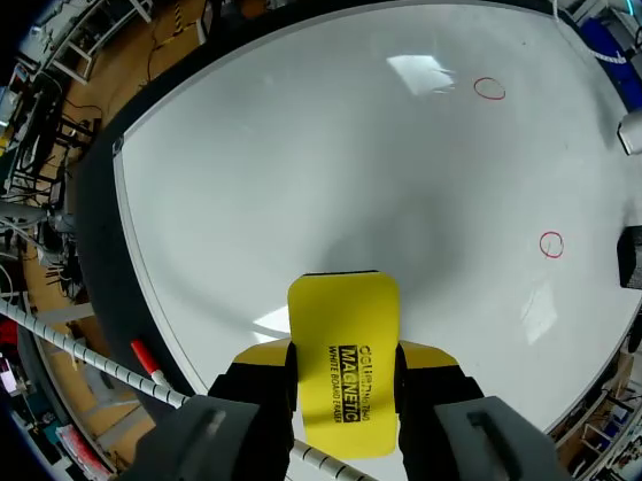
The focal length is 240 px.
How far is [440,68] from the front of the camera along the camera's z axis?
0.161 metres

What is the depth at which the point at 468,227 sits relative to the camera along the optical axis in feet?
0.512

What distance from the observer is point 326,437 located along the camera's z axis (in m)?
0.088

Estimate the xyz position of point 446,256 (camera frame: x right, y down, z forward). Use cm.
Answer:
(8.9, 1.2, 15.7)

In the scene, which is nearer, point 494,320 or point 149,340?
point 494,320

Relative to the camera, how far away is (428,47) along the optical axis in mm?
162

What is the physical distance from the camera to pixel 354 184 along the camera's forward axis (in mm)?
165

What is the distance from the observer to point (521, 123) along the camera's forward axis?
0.496ft

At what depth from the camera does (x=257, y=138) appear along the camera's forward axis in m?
0.174

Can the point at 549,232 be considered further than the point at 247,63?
No

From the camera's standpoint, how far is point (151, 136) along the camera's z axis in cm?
18.6

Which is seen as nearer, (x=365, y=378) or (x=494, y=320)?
(x=365, y=378)

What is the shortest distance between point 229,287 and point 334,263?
0.269ft

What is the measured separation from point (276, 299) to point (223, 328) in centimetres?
5.3

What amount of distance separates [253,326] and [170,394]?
0.139 meters

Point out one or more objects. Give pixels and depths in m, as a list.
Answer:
- eraser [342, 313]: 0.093 m

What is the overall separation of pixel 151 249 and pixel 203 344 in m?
0.096

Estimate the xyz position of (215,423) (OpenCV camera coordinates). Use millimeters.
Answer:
(-28, 45, 43)
